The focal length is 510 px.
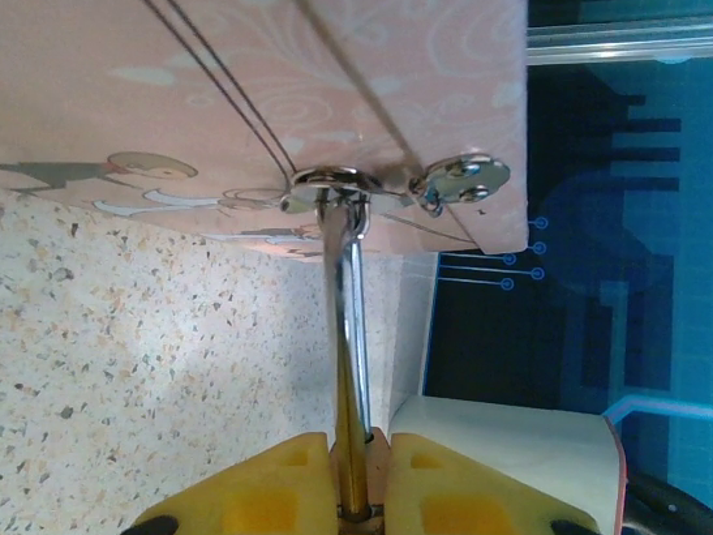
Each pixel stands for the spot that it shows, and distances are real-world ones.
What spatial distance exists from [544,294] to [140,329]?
2.060ft

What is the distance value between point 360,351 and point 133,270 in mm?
100

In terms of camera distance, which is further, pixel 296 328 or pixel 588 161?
pixel 588 161

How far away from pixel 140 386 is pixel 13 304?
0.052 meters

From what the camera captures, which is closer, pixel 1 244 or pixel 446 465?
pixel 446 465

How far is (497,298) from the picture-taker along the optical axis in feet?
2.335

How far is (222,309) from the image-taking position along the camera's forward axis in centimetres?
19.9

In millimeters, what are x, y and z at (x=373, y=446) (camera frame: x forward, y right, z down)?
(80, 3, 29)

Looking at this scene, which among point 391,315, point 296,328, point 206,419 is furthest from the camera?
point 391,315

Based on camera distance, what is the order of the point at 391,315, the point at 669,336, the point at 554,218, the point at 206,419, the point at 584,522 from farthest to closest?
1. the point at 554,218
2. the point at 669,336
3. the point at 391,315
4. the point at 206,419
5. the point at 584,522

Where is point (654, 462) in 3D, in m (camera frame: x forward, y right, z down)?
(0.609, 0.364, 0.238)

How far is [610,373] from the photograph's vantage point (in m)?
0.647

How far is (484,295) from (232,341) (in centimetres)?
55.9

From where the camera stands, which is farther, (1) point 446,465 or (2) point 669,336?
(2) point 669,336

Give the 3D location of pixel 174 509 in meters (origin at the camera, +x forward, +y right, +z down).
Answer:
(0.064, -0.023, 0.031)

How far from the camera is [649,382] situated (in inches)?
24.87

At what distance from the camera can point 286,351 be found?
0.256 m

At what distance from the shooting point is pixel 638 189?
2.268 feet

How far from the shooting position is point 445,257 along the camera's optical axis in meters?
0.746

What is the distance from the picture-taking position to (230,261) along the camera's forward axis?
202 mm

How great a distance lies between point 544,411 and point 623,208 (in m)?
0.341

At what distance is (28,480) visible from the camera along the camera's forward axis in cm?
12.2

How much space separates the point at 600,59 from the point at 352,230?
80.7 cm
